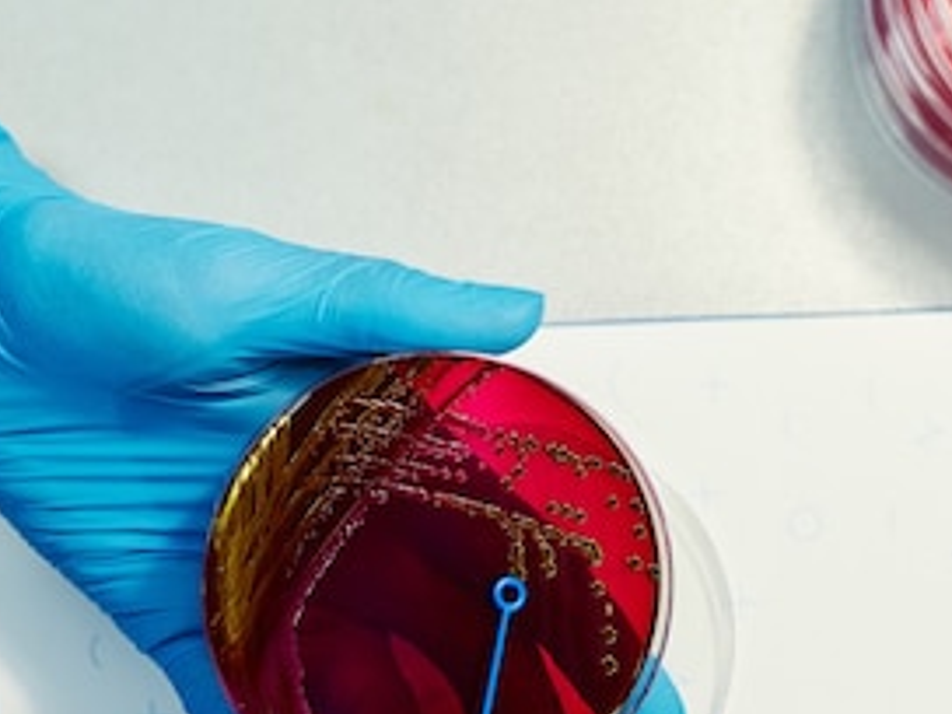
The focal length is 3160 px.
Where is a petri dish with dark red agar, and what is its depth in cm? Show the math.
Position in the image: (421, 575)
Opposite edges: (236, 708), (635, 460)
Size in the image = √((635 − 236)² + (708 − 460)²) = 470 px
True size ≈ 8.8 cm
Depth = focal length × true size ÷ size in the image = 3160 × 8.8 ÷ 470 = 59.2 cm
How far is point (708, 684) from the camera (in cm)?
67.1
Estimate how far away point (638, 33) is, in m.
0.677
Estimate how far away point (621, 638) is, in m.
0.588
